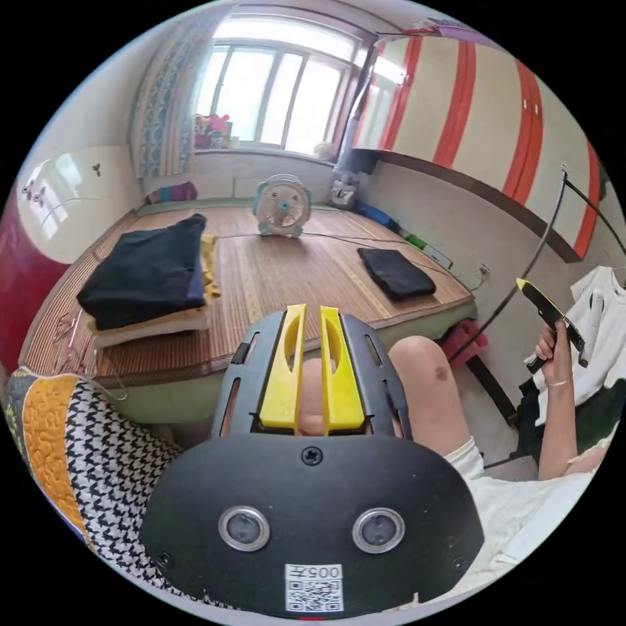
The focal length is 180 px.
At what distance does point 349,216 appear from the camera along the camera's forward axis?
187.6 centimetres

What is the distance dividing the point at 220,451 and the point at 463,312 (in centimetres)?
152.2

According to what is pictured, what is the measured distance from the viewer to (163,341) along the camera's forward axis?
456 mm

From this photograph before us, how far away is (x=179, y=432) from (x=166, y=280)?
626 millimetres

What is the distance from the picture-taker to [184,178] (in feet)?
4.31

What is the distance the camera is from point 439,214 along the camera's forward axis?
145.4 cm

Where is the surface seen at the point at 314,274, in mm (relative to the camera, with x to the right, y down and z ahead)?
(-1, -200, 850)

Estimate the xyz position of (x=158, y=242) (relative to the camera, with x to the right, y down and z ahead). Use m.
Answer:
(-0.487, -0.229, 0.418)

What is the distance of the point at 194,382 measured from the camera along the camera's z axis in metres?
0.42

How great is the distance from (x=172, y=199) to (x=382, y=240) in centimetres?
224.3

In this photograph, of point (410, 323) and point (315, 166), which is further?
point (315, 166)

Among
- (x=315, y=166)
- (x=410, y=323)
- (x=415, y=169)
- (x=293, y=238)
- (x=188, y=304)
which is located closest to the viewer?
(x=188, y=304)

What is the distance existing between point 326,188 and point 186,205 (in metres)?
1.70

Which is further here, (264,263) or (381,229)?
(381,229)

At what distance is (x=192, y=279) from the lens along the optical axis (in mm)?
398

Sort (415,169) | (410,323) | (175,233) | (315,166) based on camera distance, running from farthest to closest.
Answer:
(315,166)
(415,169)
(410,323)
(175,233)

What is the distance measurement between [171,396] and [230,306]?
0.34 metres

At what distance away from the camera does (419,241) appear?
5.638 ft

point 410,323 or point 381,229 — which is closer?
point 410,323

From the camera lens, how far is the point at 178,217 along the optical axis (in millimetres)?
1130

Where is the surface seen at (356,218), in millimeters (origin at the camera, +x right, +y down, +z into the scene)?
(460, -1083, 1839)

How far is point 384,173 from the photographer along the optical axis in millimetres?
1807

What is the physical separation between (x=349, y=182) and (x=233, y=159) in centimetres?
142.2
